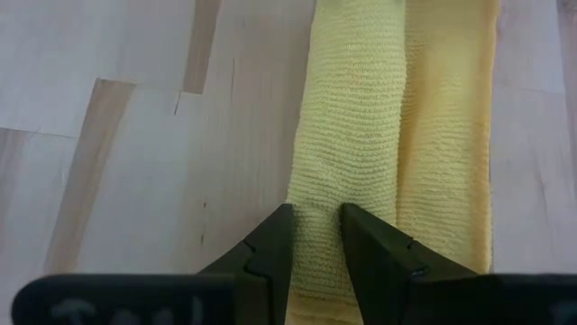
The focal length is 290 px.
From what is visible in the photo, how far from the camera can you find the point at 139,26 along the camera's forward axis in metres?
0.125

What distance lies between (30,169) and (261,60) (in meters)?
0.099

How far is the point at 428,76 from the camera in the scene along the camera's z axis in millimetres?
126

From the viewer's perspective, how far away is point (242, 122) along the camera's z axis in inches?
4.82

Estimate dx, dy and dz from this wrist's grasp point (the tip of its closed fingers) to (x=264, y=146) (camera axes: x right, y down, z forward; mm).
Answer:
(-21, -26, 13)

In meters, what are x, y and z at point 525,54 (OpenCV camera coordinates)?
(0.121, -0.056, 0.148)

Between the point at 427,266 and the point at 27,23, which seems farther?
the point at 27,23

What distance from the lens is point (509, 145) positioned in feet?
0.449

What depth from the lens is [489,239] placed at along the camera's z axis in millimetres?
115

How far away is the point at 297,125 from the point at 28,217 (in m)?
0.107

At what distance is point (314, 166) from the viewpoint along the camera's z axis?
4.29 inches

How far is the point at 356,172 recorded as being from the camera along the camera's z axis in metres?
0.107

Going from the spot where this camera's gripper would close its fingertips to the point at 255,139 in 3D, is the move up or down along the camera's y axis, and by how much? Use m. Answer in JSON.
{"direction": "up", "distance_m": 0.029}

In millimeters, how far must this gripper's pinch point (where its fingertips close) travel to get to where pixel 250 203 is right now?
27

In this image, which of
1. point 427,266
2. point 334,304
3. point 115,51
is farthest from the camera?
point 115,51

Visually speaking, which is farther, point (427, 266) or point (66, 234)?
point (66, 234)

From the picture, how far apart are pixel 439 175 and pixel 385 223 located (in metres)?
0.044

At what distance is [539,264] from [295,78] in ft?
0.443

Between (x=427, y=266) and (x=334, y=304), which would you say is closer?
(x=427, y=266)

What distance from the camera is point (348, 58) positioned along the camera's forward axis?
11.3 centimetres

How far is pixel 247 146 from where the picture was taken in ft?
0.396

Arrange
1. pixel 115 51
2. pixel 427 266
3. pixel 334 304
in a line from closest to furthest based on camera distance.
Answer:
pixel 427 266, pixel 334 304, pixel 115 51

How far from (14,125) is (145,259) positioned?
2.85 inches

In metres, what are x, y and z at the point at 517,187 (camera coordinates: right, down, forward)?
(0.105, 0.011, 0.133)

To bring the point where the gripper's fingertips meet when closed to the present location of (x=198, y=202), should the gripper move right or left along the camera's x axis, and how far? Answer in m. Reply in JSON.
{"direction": "left", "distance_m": 0.046}

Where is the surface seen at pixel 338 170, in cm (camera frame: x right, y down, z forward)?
(1.8, 0.2, 10.7)

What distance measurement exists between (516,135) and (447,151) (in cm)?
5.0
